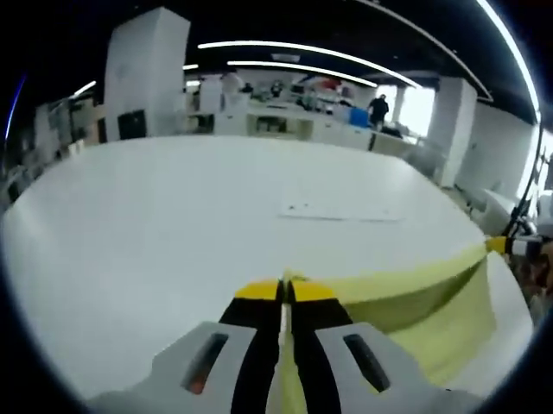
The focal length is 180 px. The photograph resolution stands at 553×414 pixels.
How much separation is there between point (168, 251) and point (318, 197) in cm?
32.1

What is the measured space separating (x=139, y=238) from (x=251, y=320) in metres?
0.283

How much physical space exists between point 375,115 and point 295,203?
4.645 meters

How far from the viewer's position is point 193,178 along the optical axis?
426 millimetres

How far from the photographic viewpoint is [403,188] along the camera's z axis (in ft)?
1.761

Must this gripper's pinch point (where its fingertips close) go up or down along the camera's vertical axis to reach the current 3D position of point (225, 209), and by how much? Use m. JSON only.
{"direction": "up", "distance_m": 0.041}

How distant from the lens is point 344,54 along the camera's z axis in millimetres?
3423

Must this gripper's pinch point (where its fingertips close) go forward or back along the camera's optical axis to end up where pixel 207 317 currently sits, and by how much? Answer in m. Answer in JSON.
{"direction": "forward", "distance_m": 0.037}

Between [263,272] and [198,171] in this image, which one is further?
[198,171]

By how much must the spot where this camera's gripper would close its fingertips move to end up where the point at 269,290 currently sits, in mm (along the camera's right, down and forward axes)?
(-6, -1, -27)

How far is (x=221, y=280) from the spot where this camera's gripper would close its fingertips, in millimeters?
121

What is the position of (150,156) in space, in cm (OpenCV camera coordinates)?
(-50.4, -18.1, 54.5)

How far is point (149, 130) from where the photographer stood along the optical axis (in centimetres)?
173.5

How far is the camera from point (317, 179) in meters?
0.491

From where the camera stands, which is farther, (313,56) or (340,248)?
(313,56)

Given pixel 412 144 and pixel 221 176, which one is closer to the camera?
pixel 221 176

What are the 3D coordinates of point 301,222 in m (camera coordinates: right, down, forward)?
(0.033, 0.032, 0.330)

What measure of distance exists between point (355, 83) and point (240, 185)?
6.497 meters

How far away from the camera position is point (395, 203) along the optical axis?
437 mm

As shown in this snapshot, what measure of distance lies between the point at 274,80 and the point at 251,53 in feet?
4.086

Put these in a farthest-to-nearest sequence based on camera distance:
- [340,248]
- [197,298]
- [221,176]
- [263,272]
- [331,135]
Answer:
[331,135] → [221,176] → [340,248] → [263,272] → [197,298]

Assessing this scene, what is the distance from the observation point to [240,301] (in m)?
0.083

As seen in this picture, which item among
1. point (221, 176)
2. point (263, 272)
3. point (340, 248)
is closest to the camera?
point (263, 272)

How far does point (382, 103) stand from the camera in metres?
3.578

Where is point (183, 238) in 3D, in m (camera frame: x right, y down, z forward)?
(-0.158, 0.054, 0.256)

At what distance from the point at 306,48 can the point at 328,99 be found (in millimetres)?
1897

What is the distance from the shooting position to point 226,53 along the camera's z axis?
4.021 m
